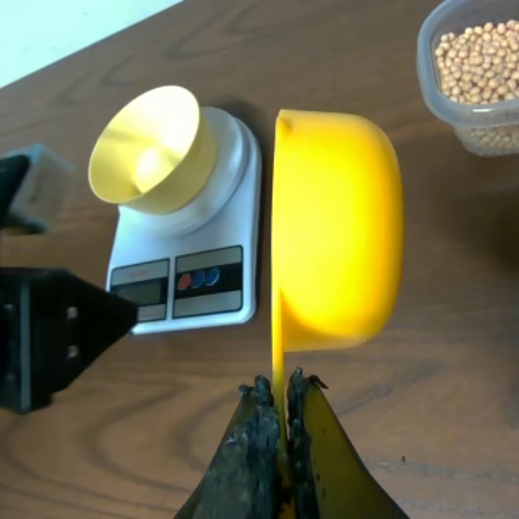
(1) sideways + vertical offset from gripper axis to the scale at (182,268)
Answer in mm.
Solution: It's 76mm left and 105mm down in the gripper's frame.
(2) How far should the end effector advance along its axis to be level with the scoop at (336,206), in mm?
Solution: About 23mm along the axis.
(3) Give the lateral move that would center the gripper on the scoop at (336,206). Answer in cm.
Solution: For the scoop at (336,206): 1.4cm right.
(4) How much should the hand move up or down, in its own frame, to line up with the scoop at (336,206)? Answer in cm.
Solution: For the arm to point straight at the scoop at (336,206), its up/down shift in the tool frame is 3.9cm up.
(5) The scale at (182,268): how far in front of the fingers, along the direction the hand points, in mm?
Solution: Still 290mm.
